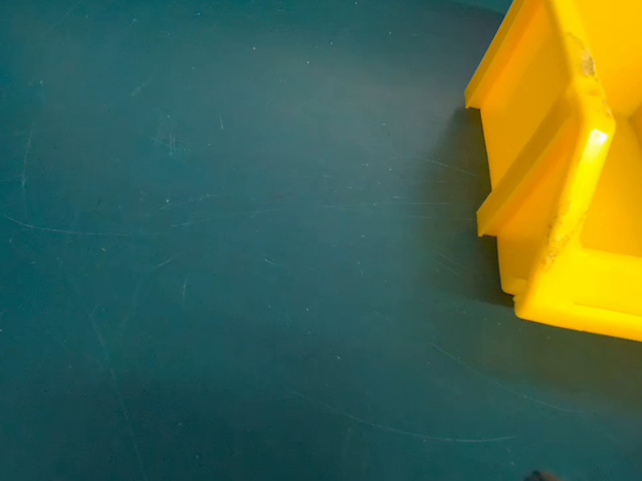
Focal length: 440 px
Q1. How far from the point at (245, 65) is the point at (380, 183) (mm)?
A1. Around 107 mm.

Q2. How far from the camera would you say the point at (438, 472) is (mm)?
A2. Approximately 161 mm.

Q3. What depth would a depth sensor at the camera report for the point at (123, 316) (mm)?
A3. Roughly 167 mm from the viewpoint.

